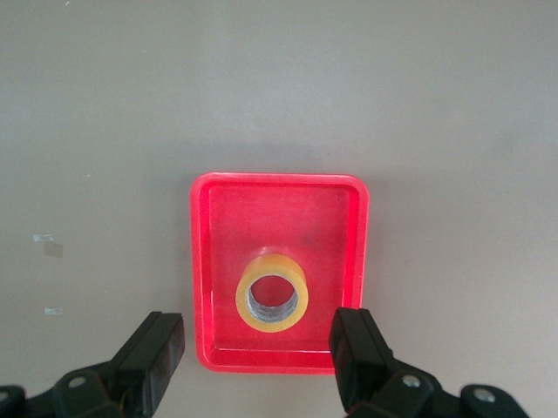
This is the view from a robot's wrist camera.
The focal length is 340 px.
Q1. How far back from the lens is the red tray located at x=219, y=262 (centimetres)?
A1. 54.9 cm

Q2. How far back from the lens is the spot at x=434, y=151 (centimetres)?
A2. 50.9 cm

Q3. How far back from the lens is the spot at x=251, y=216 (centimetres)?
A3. 53.3 cm

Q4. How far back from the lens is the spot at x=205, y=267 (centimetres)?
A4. 53.5 cm

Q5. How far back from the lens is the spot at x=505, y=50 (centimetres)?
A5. 47.9 cm

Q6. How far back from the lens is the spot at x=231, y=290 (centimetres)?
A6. 55.9 cm

